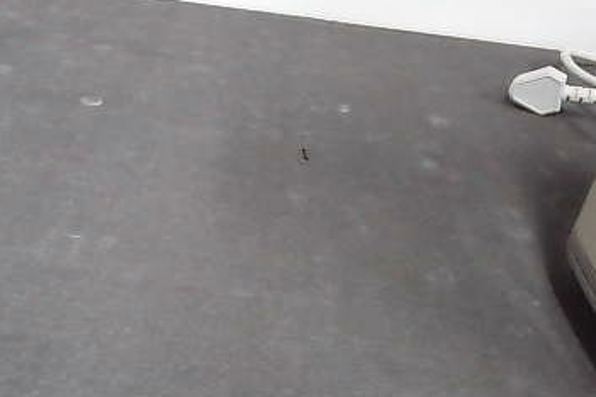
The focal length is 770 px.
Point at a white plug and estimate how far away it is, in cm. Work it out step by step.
Location: (539, 90)
Edges: (552, 67), (561, 110)
Size in the image = sqrt((561 - 552)^2 + (110 - 67)^2) = 44 px
Physical size: about 3.2 cm
Distance = focal length * physical size / size in the image = 770 * 3.2 / 44 = 56.0 cm
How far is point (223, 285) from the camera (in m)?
0.356
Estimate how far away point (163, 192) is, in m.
0.424
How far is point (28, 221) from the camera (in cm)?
38.6
